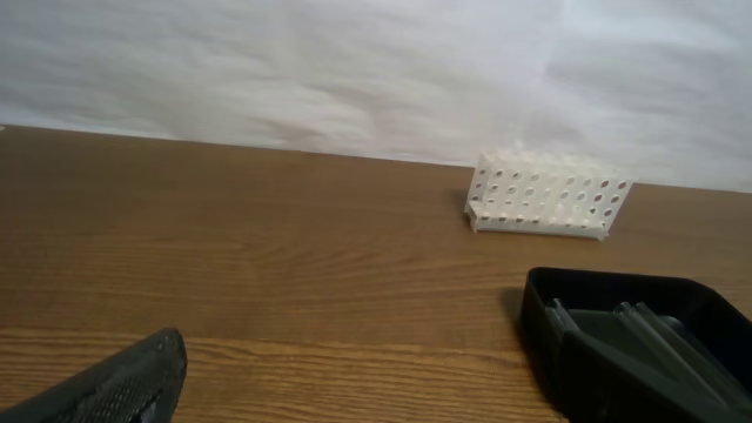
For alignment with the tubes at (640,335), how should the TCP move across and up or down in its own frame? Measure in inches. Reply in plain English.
To center the tubes at (640,335) on the tool axis, the gripper moves 9.6 in to the right and 7.1 in down.
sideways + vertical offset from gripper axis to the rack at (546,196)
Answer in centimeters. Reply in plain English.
The in-plane displacement from the gripper axis to the rack at (546,196) amounts to 20.6 cm to the right and 11.2 cm down.
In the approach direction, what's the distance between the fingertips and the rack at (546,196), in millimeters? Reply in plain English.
To be level with the rack at (546,196), the gripper must still advance 356 mm.
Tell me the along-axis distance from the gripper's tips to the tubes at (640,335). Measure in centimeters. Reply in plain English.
The axial distance from the jaws to the tubes at (640,335) is 19.6 cm.
